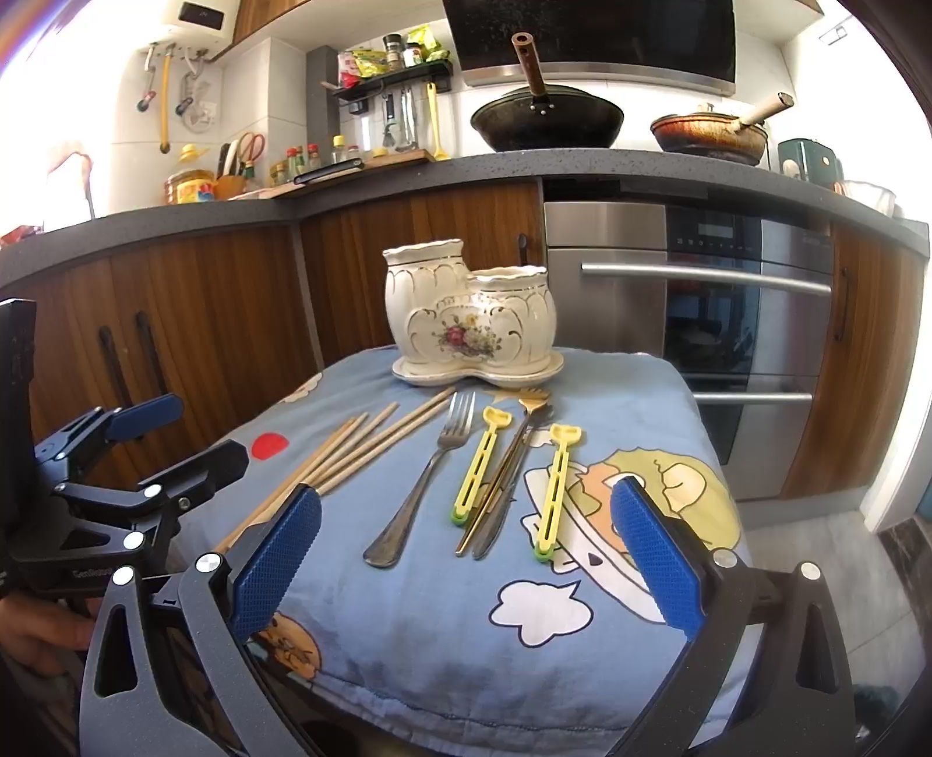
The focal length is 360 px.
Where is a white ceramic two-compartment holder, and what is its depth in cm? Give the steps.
Pixel: (458, 321)
Edge pixels: (388, 321), (554, 307)
Size in the image = √((554 - 388)² + (321 - 307)²) = 167 px
True size ≈ 16.4 cm
Distance = focal length · true size / size in the image = 360 · 16.4 / 167 = 35.4 cm
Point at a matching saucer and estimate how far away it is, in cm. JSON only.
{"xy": [444, 377], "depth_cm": 36.0}
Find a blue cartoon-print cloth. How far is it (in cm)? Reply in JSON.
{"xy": [506, 653], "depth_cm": 11.9}
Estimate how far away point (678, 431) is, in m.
0.26
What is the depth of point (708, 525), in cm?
16.1
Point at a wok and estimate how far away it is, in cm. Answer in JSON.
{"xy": [539, 116], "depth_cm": 55.4}
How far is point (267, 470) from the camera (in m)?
0.26
